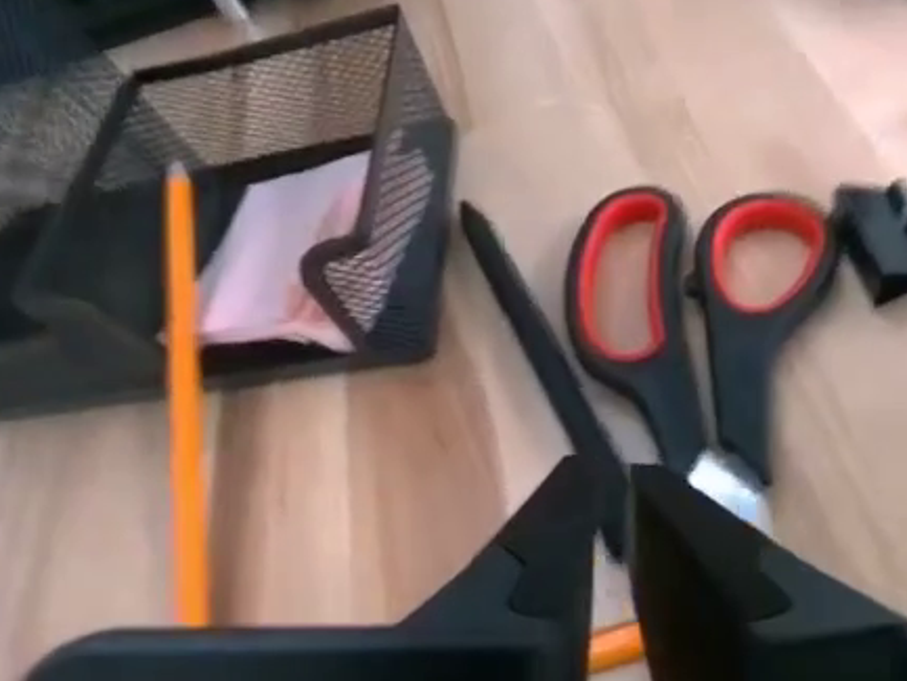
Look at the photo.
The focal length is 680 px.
- the black binder clip at (903, 258) from fingertips, gripper axes (cm; use signs: + is right and down and forward): (8, -2, 8)
- fingertips → the orange pencil at (183, 313) (cm): 16
- the red-handled scissors at (648, 374) side relative to gripper (left/right): right
- end effector approach offset of the red-handled scissors at (648, 374) (cm): 7
